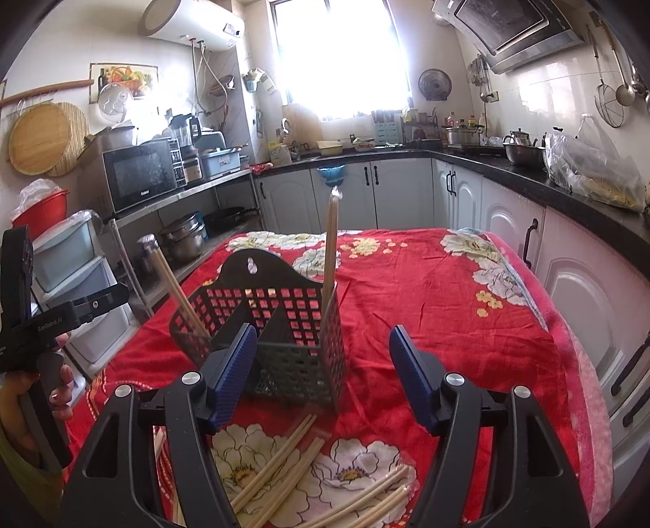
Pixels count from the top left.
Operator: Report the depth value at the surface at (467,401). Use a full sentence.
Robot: Relative to the camera, the surface at (467,401) sits at a depth of 6.1 cm.
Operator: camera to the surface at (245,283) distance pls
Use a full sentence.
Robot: The surface at (245,283) has a depth from the camera of 26.2 cm.
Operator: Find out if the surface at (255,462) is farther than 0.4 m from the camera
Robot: no
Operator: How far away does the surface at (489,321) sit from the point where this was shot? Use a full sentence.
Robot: The distance between the lens and the surface at (489,321) is 28.3 cm.
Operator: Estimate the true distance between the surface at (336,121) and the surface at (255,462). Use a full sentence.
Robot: The surface at (336,121) and the surface at (255,462) sit about 225.0 cm from each other.
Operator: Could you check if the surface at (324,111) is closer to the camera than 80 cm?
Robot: no
